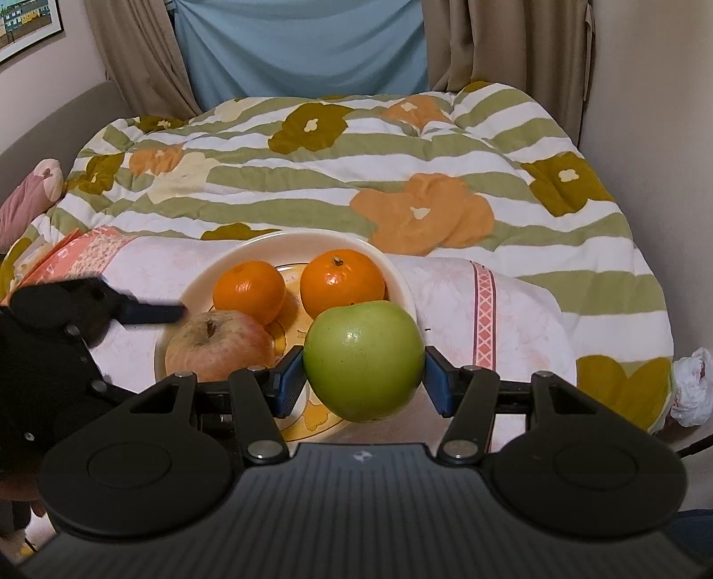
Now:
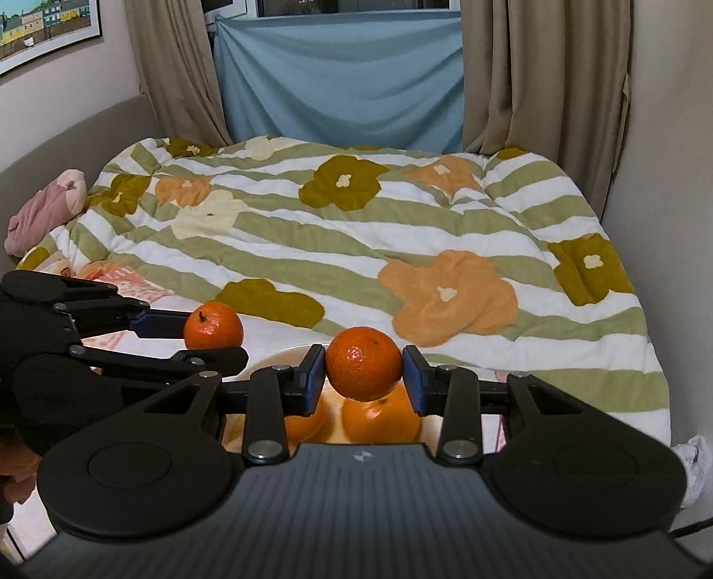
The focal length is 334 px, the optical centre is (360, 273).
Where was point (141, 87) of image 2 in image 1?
[107, 74]
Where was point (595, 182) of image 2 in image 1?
[568, 109]
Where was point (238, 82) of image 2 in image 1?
[202, 53]
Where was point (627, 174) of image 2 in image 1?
[598, 100]
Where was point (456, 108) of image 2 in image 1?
[420, 51]
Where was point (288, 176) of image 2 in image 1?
[257, 129]
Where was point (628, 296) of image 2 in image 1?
[607, 204]
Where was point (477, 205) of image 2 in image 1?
[446, 132]
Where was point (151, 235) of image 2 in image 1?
[129, 206]
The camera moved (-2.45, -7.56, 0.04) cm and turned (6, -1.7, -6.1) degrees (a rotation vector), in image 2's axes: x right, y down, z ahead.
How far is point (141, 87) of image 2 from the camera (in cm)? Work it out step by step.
Same point in image 1: (107, 74)
Lens distortion: too large to triangulate
Depth ≈ 125.5 cm
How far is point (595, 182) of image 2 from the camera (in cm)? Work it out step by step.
Same point in image 1: (568, 109)
Lens distortion: too large to triangulate
Depth ≈ 101.3 cm
